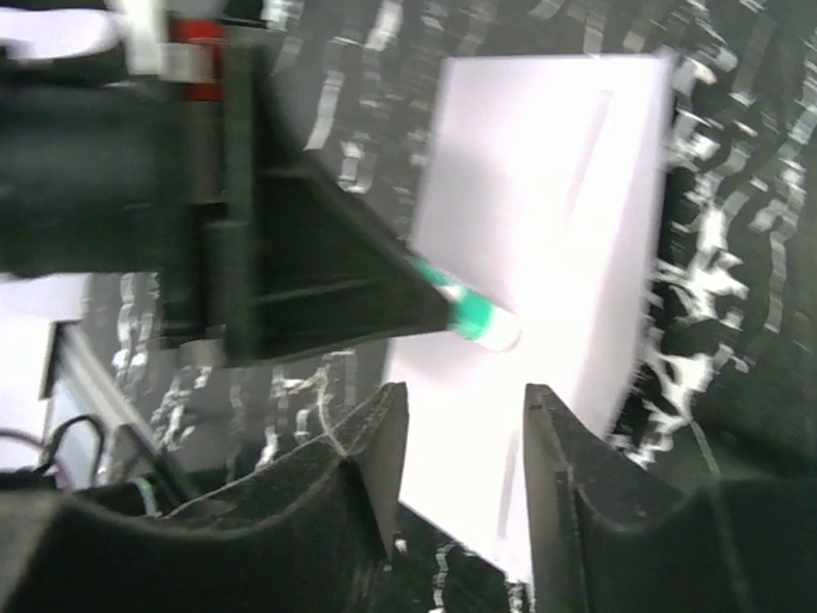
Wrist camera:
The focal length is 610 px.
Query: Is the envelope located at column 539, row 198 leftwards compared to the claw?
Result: No
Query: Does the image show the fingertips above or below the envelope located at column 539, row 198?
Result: Below
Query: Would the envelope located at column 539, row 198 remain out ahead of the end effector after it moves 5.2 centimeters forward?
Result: Yes
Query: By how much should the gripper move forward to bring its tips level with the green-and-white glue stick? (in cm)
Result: 8.0 centimeters
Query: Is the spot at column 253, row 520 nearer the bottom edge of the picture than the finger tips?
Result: Yes
